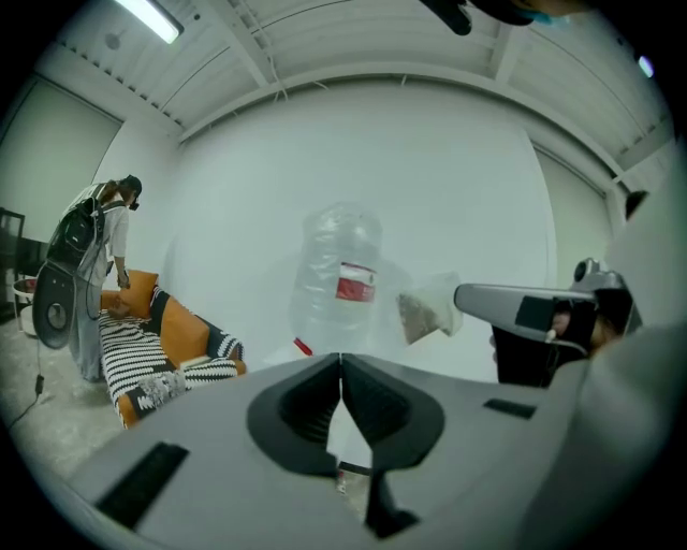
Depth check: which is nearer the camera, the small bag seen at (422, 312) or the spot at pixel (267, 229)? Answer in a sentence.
Looking at the small bag seen at (422, 312) and the spot at pixel (267, 229), the camera sits closer to the small bag seen at (422, 312).

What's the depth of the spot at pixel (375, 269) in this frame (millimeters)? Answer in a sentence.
The spot at pixel (375, 269) sits 507 mm from the camera.

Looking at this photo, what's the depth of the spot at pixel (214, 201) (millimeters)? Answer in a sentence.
The spot at pixel (214, 201) lies at roughly 1054 mm from the camera.

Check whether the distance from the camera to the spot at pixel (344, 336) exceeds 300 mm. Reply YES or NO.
YES.

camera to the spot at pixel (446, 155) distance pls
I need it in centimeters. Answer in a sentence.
The z-distance from the camera to the spot at pixel (446, 155) is 68.2 cm.

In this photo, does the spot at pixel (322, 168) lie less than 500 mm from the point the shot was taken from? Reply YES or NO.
NO.

